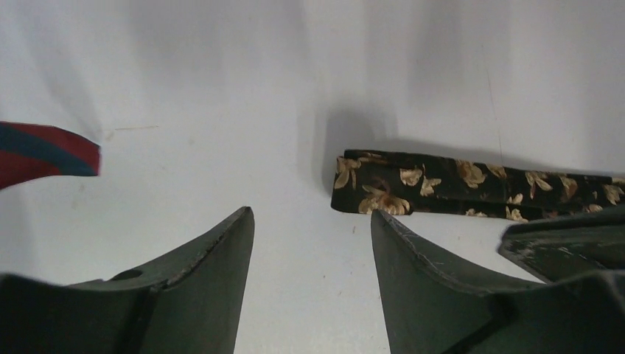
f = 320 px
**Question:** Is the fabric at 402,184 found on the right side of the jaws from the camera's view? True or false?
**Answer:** true

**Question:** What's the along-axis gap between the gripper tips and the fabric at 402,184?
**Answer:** approximately 49 millimeters

